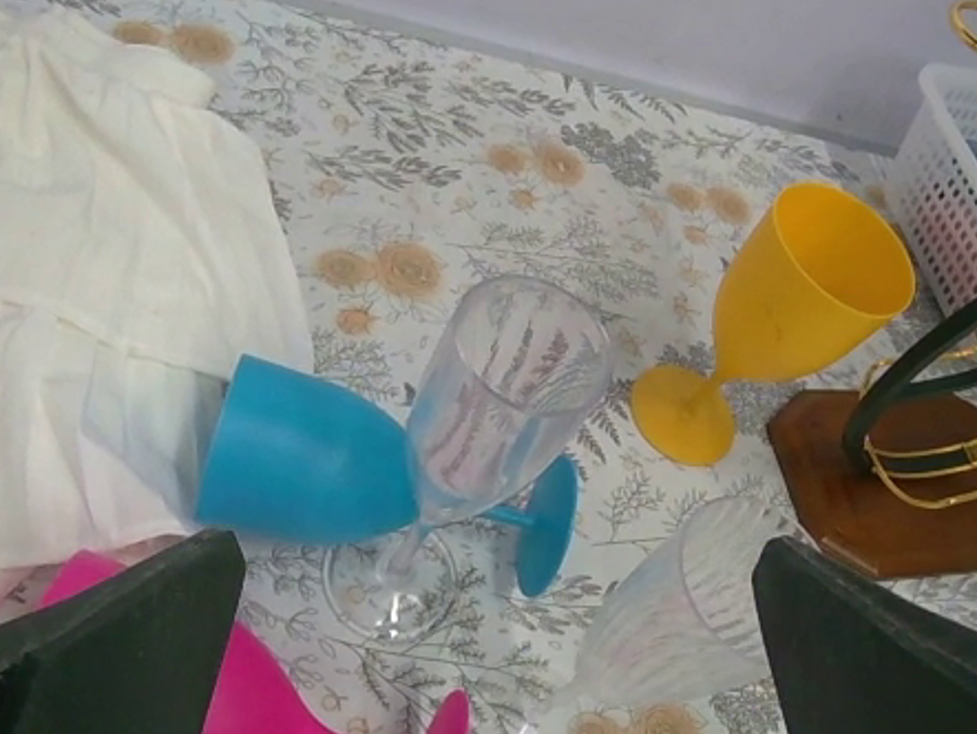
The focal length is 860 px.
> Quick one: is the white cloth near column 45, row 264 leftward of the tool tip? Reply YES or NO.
YES
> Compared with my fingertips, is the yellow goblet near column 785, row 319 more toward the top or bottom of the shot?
top
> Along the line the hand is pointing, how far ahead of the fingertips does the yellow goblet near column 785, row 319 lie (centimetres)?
about 23.6cm
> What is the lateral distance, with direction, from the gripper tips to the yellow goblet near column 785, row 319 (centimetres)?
right by 14.0cm
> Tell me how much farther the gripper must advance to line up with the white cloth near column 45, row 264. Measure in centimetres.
about 24.2cm
